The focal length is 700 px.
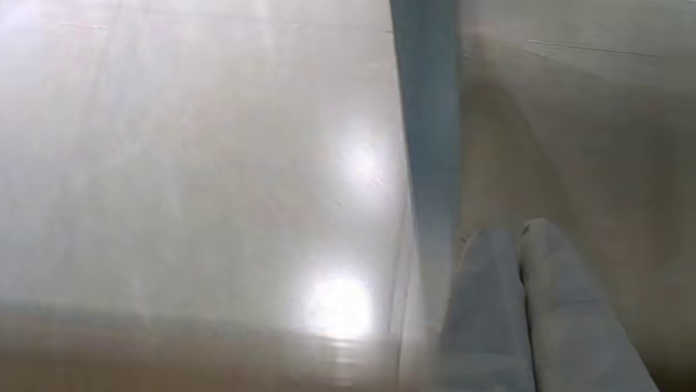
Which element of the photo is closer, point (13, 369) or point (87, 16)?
point (13, 369)

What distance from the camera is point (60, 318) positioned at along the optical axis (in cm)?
122.4

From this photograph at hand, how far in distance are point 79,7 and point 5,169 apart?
13.98 inches

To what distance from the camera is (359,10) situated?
55.57 inches

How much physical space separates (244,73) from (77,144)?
32.3cm

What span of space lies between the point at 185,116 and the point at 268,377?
0.52 meters

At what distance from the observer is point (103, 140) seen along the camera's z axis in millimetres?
1362

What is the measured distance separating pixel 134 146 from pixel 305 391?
0.56 meters

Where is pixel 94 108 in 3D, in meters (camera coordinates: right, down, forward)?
(-0.451, -0.153, 1.395)

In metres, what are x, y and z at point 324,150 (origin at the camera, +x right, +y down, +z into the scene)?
(-0.034, -0.077, 1.288)

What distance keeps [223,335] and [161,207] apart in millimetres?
263

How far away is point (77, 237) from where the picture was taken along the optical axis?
1.29 m

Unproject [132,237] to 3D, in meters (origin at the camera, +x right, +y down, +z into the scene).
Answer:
(-0.359, 0.075, 1.270)

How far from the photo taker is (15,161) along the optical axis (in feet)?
4.49

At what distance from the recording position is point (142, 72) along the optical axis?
1.41 meters

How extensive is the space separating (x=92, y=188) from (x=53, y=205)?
7.1 centimetres

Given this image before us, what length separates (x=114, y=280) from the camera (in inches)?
48.78

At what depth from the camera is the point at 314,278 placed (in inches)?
46.71

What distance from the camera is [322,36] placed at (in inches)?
55.01
